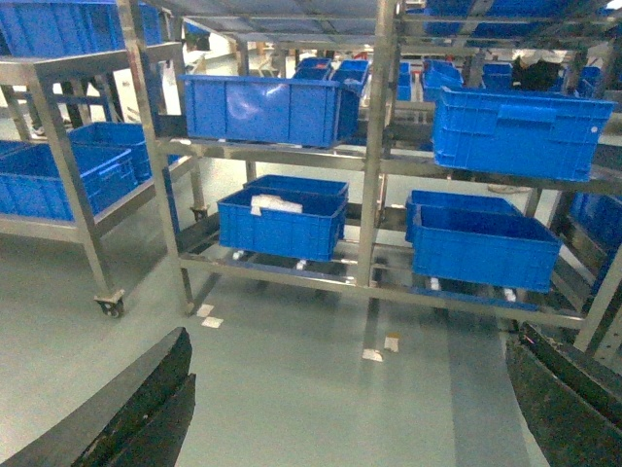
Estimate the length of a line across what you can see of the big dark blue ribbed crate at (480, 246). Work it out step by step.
Actual size ≈ 42.8 cm
Endpoints: (414, 237), (556, 257)
Apparent size = √((556 − 414)² + (257 − 237)²) = 143 px
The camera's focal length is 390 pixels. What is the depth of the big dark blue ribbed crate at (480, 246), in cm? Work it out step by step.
Depth = focal length × actual size / apparent size = 390 × 42.8 / 143 = 116.7 cm
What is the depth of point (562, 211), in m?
1.643
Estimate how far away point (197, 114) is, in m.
1.182
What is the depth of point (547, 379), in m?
0.087
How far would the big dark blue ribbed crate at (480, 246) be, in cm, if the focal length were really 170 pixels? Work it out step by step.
Depth = focal length × actual size / apparent size = 170 × 42.8 / 143 = 50.9 cm
